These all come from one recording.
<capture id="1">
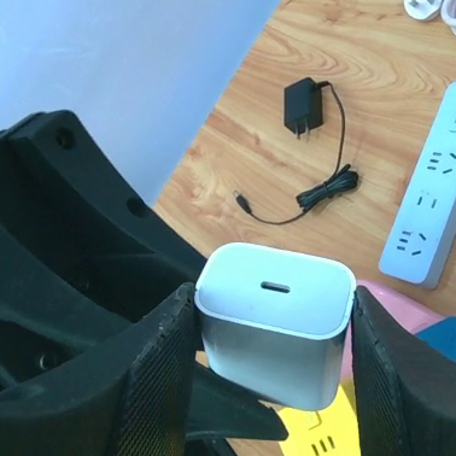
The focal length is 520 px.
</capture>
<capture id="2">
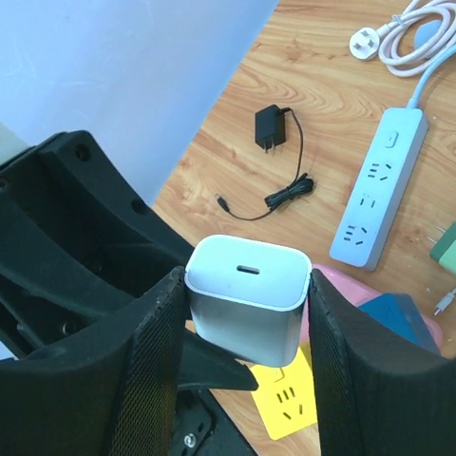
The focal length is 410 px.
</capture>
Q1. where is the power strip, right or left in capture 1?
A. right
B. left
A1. A

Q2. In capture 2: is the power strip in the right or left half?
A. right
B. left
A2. A

